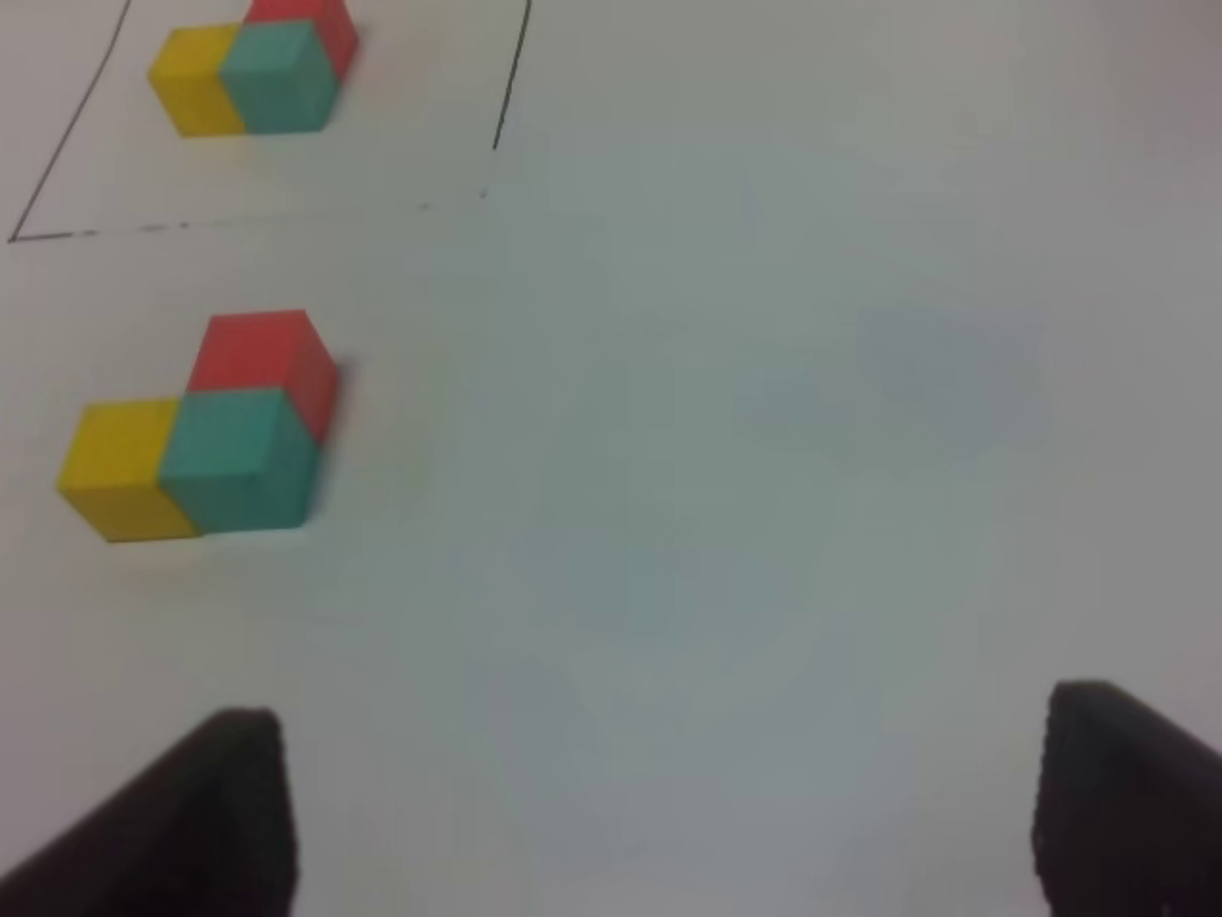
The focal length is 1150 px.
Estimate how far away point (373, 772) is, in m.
0.369
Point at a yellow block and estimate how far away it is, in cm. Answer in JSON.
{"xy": [107, 478], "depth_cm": 41.3}
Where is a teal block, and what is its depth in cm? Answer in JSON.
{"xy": [239, 463], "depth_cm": 41.0}
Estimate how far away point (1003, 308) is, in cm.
45.4
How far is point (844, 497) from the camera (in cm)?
40.9
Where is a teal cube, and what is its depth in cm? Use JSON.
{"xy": [277, 75], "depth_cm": 56.7}
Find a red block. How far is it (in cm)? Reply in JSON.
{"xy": [260, 348], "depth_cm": 44.2}
